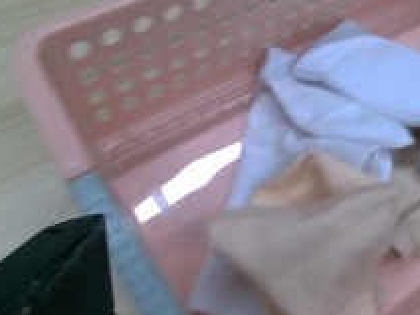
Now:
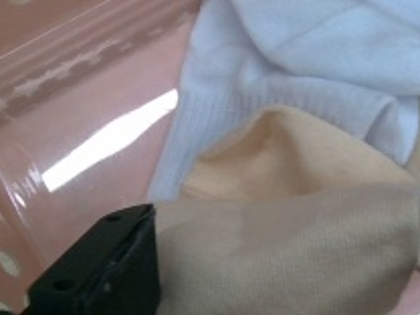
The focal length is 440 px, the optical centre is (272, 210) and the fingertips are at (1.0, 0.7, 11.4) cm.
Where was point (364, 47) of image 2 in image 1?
[357, 123]
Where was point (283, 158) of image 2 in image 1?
[314, 184]
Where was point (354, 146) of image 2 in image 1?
[357, 172]
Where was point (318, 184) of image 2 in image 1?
[336, 193]
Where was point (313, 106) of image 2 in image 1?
[331, 153]
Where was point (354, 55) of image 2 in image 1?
[352, 127]
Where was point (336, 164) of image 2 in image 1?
[347, 181]
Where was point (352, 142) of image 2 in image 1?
[356, 170]
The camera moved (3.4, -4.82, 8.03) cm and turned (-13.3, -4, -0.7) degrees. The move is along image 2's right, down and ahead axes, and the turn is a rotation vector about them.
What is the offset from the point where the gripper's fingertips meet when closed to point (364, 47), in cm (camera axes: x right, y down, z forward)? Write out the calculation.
Match in image 1: (357, 123)
Lens distortion: small
Corrected for the turn = (357, 123) rotated by (13.3, 4, 0.7) degrees = (399, 8)
Parallax in y = 8 - 47 = -39 px
Pixels from centre = 8 - 210 = -202 px
Depth = (focal length * move down - pixels from centre * move ahead) / parallax = (440 * (-4.82) - (-202) * 8.03) / (-39) = (-2120.8 - (-1622.06)) / (-39) = -498.74 / (-39) = 12.8 cm
Right of the camera = (x - centre x) * depth / focal length = (364 - 272) * 12.8 / 440 = 2.7 cm
Down from the camera = (y - centre y) * depth / focal length = (47 - 210) * 12.8 / 440 = -4.7 cm
Offset = (right, down, depth) - fingertips = (2.7, -4.7, 12.8) - (1.0, 0.7, 11.4) = (1.7, -5.4, 1.4) cm
Would the fingertips close on that exact spot? no
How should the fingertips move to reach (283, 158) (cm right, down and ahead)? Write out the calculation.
Match in image 1: (314, 184)
Lens distortion: small
Corrected for the turn = (314, 184) rotated by (13.3, 4, 0.7) degrees = (349, 78)
Parallax in y = 78 - 158 = -80 px
Pixels from centre = 78 - 210 = -132 px
Depth = (focal length * move down - pixels from centre * move ahead) / parallax = (440 * (-4.82) - (-132) * 8.03) / (-80) = (-2120.8 - (-1059.96)) / (-80) = -1060.84 / (-80) = 13.3 cm
Right of the camera = (x - centre x) * depth / focal length = (283 - 272) * 13.3 / 440 = 0.3 cm
Down from the camera = (y - centre y) * depth / focal length = (158 - 210) * 13.3 / 440 = -1.6 cm
Offset = (right, down, depth) - fingertips = (0.3, -1.6, 13.3) - (1.0, 0.7, 11.4) = (-0.7, -2.3, 1.9) cm
Would the fingertips close on that exact spot? no
